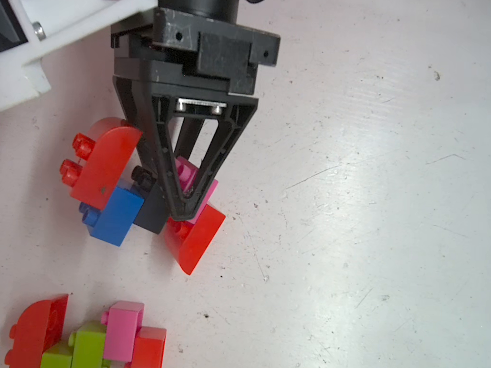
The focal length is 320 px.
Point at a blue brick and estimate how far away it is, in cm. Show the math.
Location: (108, 224)
Opposite edges: (93, 236), (123, 182)
Span in the image = √((123 − 93)² + (236 − 182)²) = 62 px
Physical span ≈ 3.8 cm
Depth = focal length × physical span ÷ span in the image = 320 × 3.8 ÷ 62 = 19.6 cm
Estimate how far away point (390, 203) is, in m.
0.270
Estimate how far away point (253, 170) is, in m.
0.262
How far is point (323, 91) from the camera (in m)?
0.272
